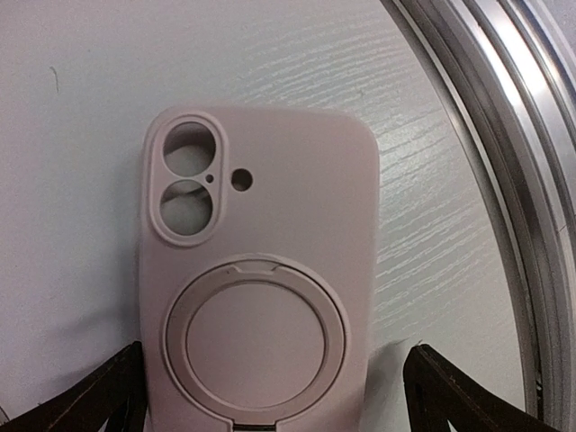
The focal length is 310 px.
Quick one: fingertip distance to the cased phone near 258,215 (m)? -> Distance is 0.052 m.
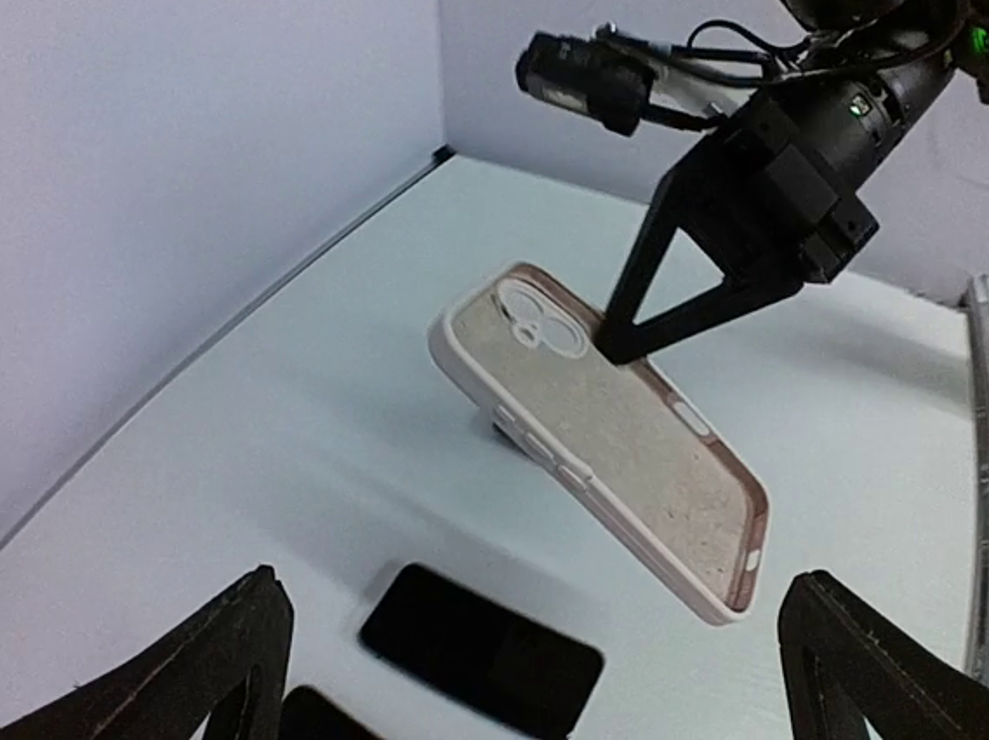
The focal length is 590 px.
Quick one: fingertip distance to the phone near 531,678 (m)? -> Distance is 0.273 m.
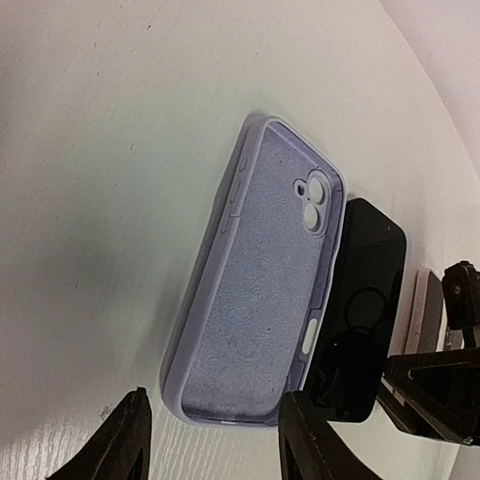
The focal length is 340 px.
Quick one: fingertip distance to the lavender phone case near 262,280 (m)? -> Distance is 0.079 m.
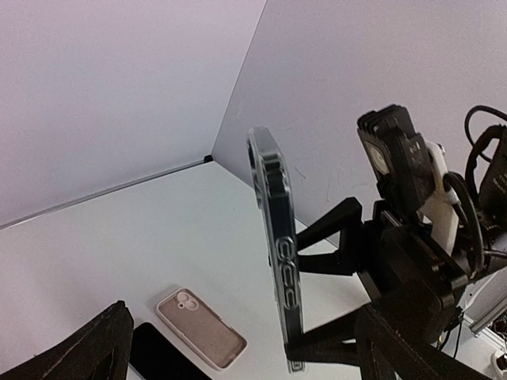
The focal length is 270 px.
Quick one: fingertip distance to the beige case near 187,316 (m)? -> Distance is 0.357 m.
